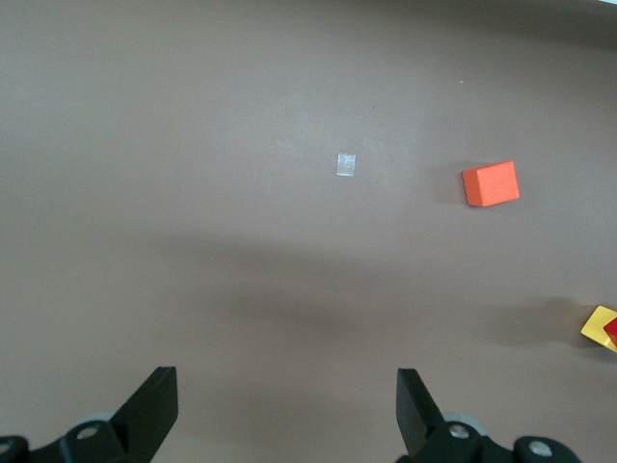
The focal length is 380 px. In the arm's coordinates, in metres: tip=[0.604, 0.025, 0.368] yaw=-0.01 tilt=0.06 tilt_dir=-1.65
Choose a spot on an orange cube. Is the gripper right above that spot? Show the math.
Orange cube: at (492, 183)
Going straight down, the gripper lands at: (305, 239)
Error right in the image ≈ 0.245 m
Error up in the image ≈ 0.075 m
Image right, in the arm's axes = (cos(yaw), sin(yaw)) = (cos(-0.01), sin(-0.01)) = (1.000, -0.010)
Image up, in the arm's axes = (-sin(yaw), cos(yaw)) = (0.010, 1.000)
Move = error right × image right + error up × image up = 0.245 × (1.000, -0.010) + 0.075 × (0.010, 1.000) = (0.246, 0.073) m
Goal = tip + move = (0.604, 0.025) + (0.246, 0.073) = (0.850, 0.098) m
Distance to move = √(0.246² + 0.073²) = 0.257 m
Lined up (within 0.02 m)? 0.257 ≥ 0.02, so no
